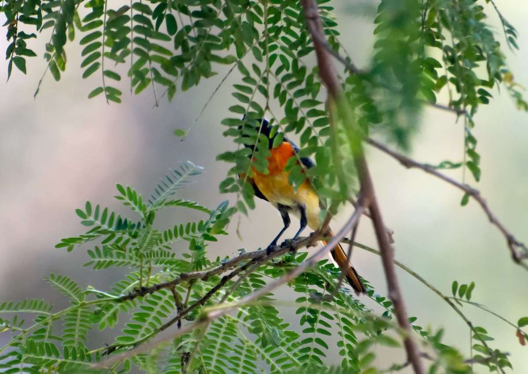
In the real world, how long is the bird?
A: 0.14 metres B: 0.10 metres
-> A
